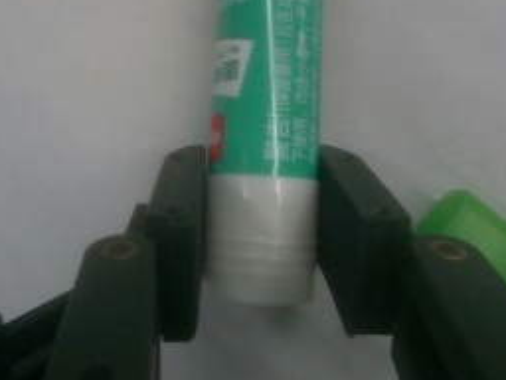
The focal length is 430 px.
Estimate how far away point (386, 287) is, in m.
0.066
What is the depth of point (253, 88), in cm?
7.6
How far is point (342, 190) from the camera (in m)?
0.071
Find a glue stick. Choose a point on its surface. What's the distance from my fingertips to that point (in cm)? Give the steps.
Where the fingertips would meet: pixel (252, 173), depth ~ 11.2 cm
Glue stick: pixel (267, 70), depth ~ 7.6 cm
Forward = object depth - fingertip depth = 7.6 - 11.2 = -3.6 cm
Right of the fingertips ~ 0.0 cm
Down from the fingertips ~ -2.0 cm
Distance = sqrt(forward**2 + right**2 + down**2) = sqrt((-3.6)**2 + 0.0**2 + (-2.0)**2) = 4.1 cm
